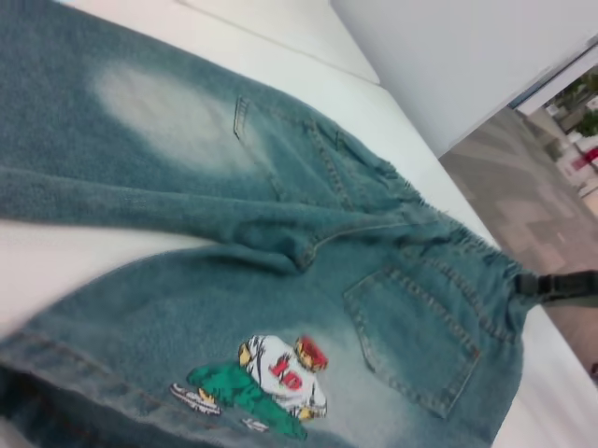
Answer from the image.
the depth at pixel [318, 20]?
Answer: 910 millimetres
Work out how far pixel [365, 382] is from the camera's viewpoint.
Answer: 393 millimetres
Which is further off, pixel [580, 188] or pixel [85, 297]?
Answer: Pixel [580, 188]
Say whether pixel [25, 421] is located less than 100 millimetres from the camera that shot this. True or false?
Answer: False
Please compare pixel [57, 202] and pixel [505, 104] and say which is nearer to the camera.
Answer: Pixel [57, 202]
